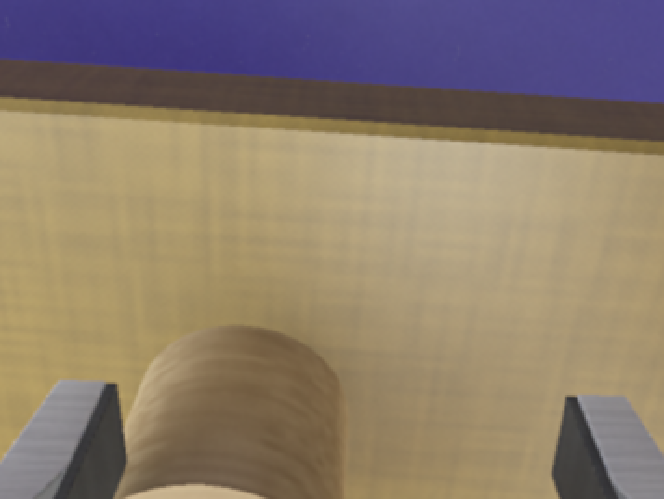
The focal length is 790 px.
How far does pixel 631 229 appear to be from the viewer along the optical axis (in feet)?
0.524

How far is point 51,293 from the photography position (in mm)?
172

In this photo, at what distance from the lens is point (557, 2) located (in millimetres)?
924

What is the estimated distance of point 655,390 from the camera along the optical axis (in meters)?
0.179

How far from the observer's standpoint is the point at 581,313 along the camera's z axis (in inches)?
6.68

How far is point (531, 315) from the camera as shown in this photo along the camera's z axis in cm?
17.0

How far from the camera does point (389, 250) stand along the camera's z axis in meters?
0.164

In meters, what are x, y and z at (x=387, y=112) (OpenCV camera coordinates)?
(0.011, -0.027, 0.158)

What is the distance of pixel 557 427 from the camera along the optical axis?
0.607 ft

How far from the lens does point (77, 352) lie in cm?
18.0
